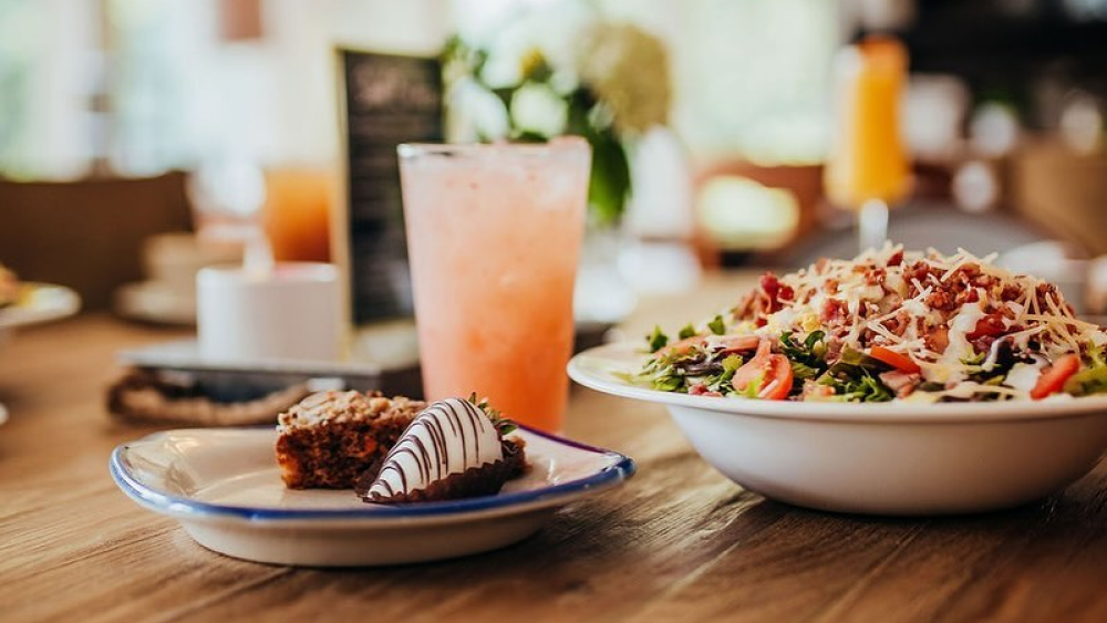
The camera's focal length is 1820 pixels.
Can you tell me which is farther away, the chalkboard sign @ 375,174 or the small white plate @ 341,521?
The chalkboard sign
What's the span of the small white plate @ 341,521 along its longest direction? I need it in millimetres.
186 millimetres
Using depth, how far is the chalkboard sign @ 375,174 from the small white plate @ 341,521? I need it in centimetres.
58.0 centimetres
